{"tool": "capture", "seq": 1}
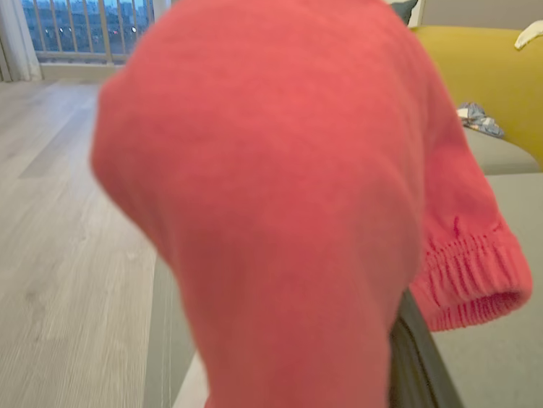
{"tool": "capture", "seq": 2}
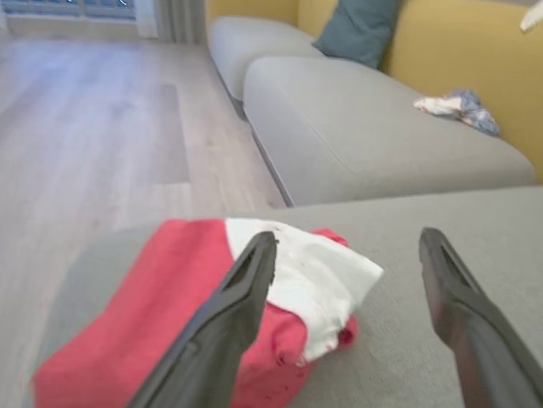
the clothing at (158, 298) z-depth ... 0.9 ft
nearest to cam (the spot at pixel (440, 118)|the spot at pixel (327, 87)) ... The spot at pixel (440, 118)
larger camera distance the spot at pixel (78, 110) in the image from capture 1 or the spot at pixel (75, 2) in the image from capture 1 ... The spot at pixel (75, 2) in the image from capture 1
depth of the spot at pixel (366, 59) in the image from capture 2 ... 4.8 ft
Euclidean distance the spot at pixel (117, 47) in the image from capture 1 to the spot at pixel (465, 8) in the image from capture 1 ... 10.4 ft
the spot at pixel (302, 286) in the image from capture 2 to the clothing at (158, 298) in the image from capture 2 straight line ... 0.3 ft
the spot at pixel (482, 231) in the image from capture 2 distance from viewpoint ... 1.6 ft
